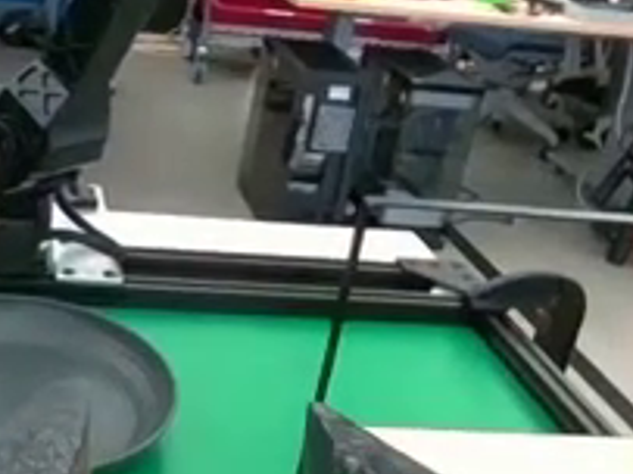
Is the spot at pixel (516, 316) less than 100 cm out from the lens? yep
What's the z-distance of the spot at pixel (447, 76) from the camera? I need it in centimeters. 319.0 cm
distance camera the spot at pixel (562, 425)
I need it in centimeters. 69.4 cm
How far does the camera sit from the spot at pixel (204, 341)? I need it in centimeters. 70.2 cm
how far away is the spot at pixel (516, 316) from the spot at pixel (204, 341)
I need it in centimeters. 24.5 cm
depth from camera for the spot at pixel (444, 422)
I need it in centimeters. 67.1 cm
From this vantage point, how far off is the spot at pixel (151, 266)? I need it in centimeters. 75.8 cm
How far is the spot at pixel (45, 210) from me, looking through this camera? I need it in centimeters. 69.6 cm
